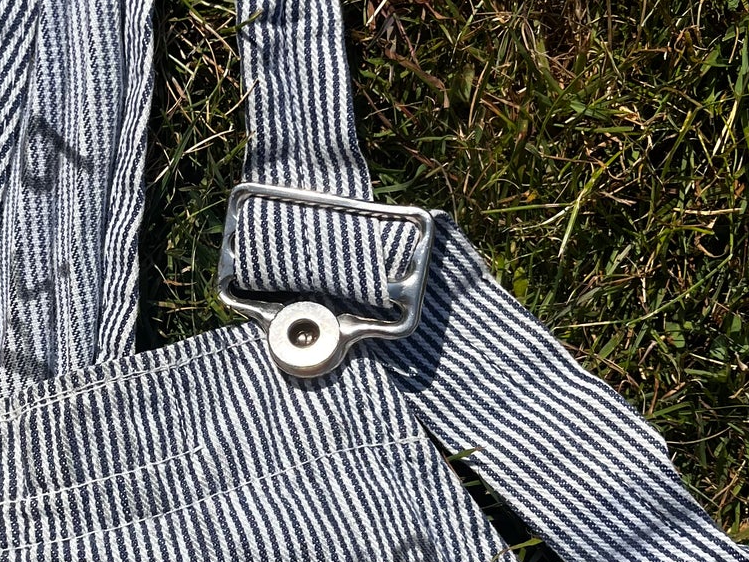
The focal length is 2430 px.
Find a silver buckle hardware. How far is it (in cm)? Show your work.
Pixel: (316, 321)
Opposite edges: (219, 296), (425, 277)
Size in the image = √((425 - 219)² + (296 - 277)²) = 207 px
Physical size ≈ 4.7 cm
Depth = focal length × physical size / size in the image = 2430 × 4.7 / 207 = 55.2 cm
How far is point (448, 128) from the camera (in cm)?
61.8
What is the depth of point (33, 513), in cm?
54.5
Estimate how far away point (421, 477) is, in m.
0.549
